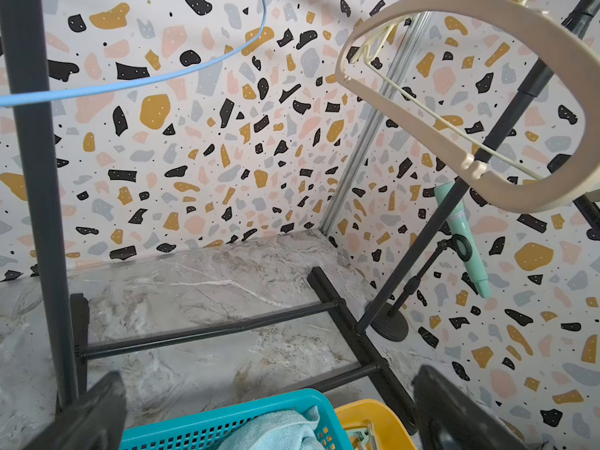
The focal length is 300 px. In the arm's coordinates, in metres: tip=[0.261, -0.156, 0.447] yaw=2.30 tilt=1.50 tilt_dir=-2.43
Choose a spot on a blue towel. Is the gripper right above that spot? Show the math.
Blue towel: at (275, 444)
Spot straight below the gripper: below the image
Gap right in the image: about 0.108 m
Gap up in the image: about 0.131 m
Image right, in the arm's axes = (cos(yaw), sin(yaw)) = (cos(2.30), sin(2.30)) = (-0.666, 0.746)
Image up, in the arm's axes = (-sin(yaw), cos(yaw)) = (-0.746, -0.666)
Move = gap right * image right + gap up * image up = 0.108 * (-0.666, 0.746) + 0.131 * (-0.746, -0.666) = (-0.170, -0.007) m
Target = tip + move = (0.261, -0.156) + (-0.170, -0.007) = (0.091, -0.163) m
Length of the move = sqrt((-0.170)^2 + (-0.007)^2) = 0.170 m
Lined up (within 0.02 m)? 0.170 >= 0.02, so no
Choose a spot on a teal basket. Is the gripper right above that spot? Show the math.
Teal basket: at (215, 421)
Spot straight below the gripper: below the image
Gap right in the image: about 0.027 m
Gap up in the image: about 0.149 m
Image right, in the arm's axes = (cos(yaw), sin(yaw)) = (cos(2.30), sin(2.30)) = (-0.666, 0.746)
Image up, in the arm's axes = (-sin(yaw), cos(yaw)) = (-0.746, -0.666)
Move = gap right * image right + gap up * image up = 0.027 * (-0.666, 0.746) + 0.149 * (-0.746, -0.666) = (-0.129, -0.079) m
Target = tip + move = (0.261, -0.156) + (-0.129, -0.079) = (0.132, -0.235) m
Length of the move = sqrt((-0.129)^2 + (-0.079)^2) = 0.151 m
Lined up (within 0.02 m)? 0.151 >= 0.02, so no
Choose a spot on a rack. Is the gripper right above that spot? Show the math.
Rack: at (32, 169)
Spot straight below the gripper: below the image
Gap right in the image: about -0.165 m
Gap up in the image: about 0.144 m
Image right, in the arm's axes = (cos(yaw), sin(yaw)) = (cos(2.30), sin(2.30)) = (-0.666, 0.746)
Image up, in the arm's axes = (-sin(yaw), cos(yaw)) = (-0.746, -0.666)
Move = gap right * image right + gap up * image up = -0.165 * (-0.666, 0.746) + 0.144 * (-0.746, -0.666) = (0.002, -0.219) m
Target = tip + move = (0.261, -0.156) + (0.002, -0.219) = (0.263, -0.375) m
Length of the move = sqrt(0.002^2 + (-0.219)^2) = 0.219 m
Lined up (within 0.02 m)? 0.219 >= 0.02, so no
